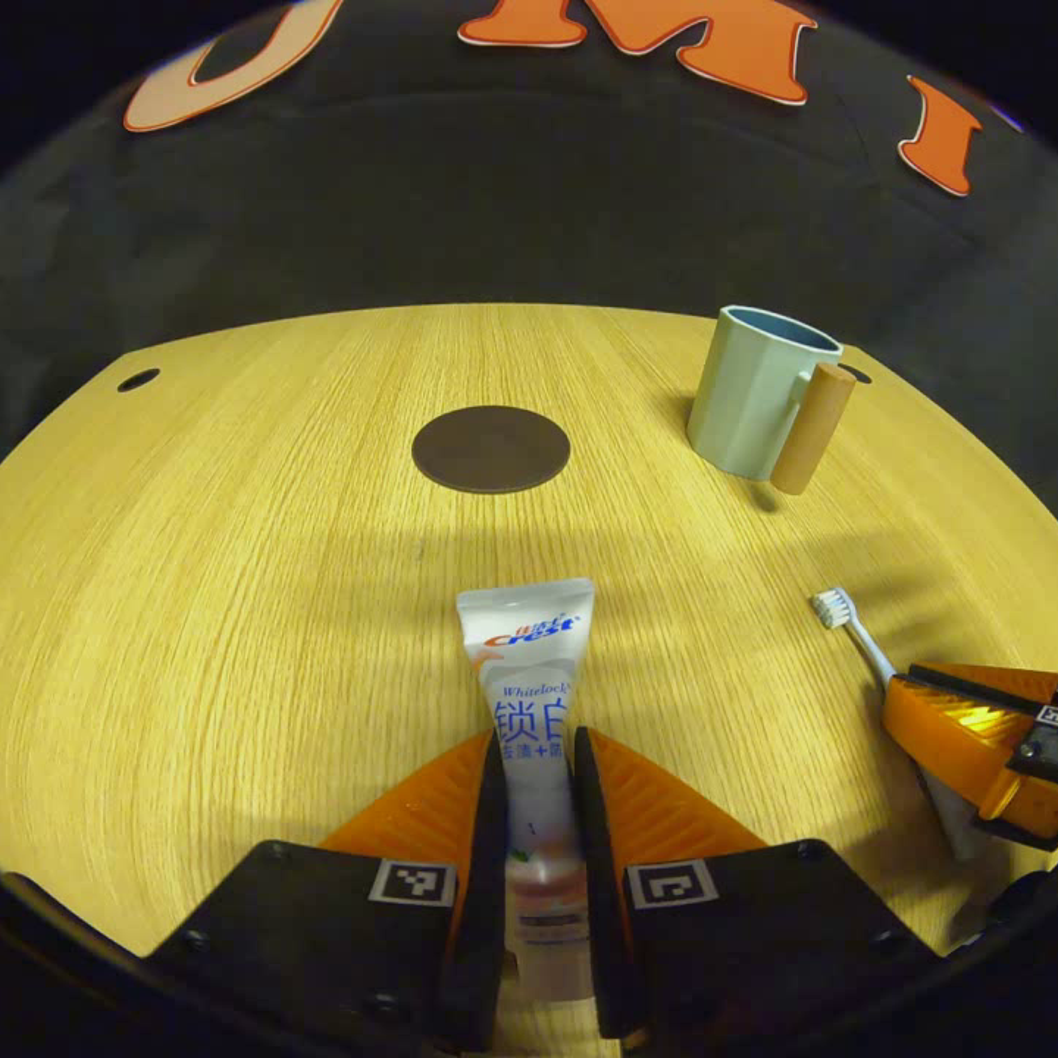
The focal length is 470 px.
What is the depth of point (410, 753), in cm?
14.9
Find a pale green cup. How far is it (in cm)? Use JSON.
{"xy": [770, 350], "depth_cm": 21.5}
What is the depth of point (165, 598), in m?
0.18
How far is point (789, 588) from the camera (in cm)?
21.5
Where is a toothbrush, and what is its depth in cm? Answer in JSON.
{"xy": [836, 612], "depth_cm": 19.6}
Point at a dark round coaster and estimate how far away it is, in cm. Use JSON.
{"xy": [490, 450], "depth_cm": 27.3}
